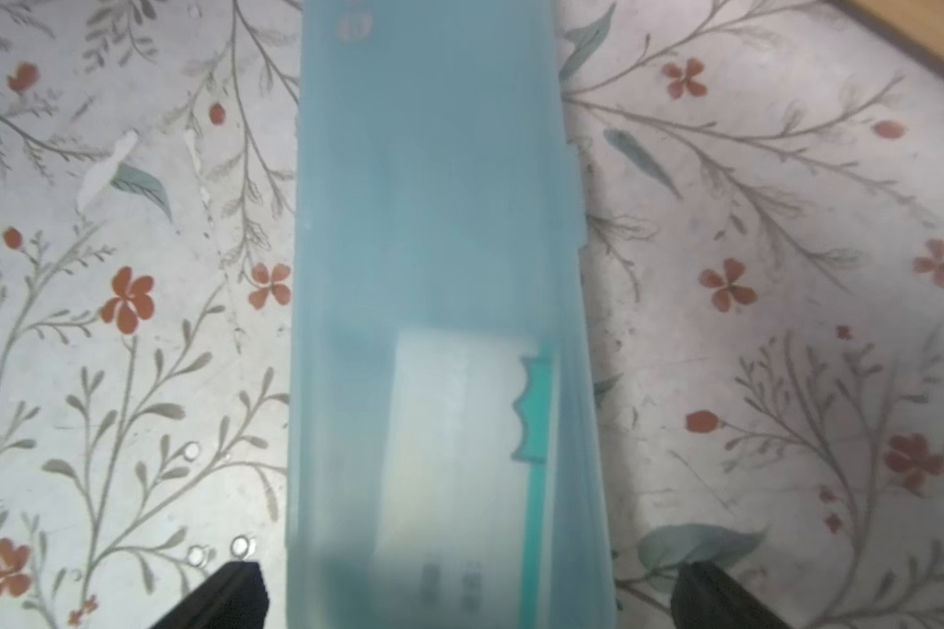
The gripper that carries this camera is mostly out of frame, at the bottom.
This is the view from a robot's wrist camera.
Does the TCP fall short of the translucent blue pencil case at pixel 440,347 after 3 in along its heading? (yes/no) No
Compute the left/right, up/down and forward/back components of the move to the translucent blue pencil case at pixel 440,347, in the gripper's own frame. 0.3 in left; 1.1 in up; 2.1 in forward
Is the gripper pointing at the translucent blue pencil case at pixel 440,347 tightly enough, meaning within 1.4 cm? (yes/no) No
